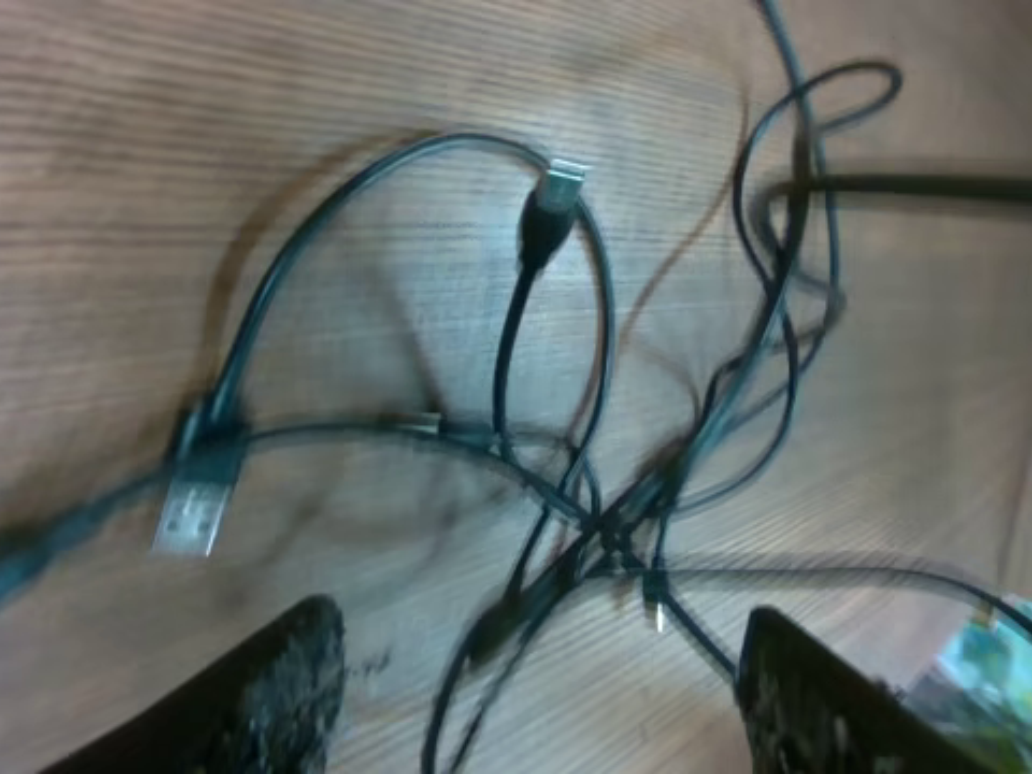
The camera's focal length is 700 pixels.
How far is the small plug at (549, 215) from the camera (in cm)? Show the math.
Physical size ≈ 3.3 cm
Endpoints: (535, 272), (563, 160)
Apparent size = sqrt((563 - 535)^2 + (272 - 160)^2) = 115 px
Depth = focal length * physical size / apparent size = 700 * 3.3 / 115 = 20.1 cm
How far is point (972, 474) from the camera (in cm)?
61.3
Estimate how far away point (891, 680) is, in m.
0.58
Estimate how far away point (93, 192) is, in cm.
12.2
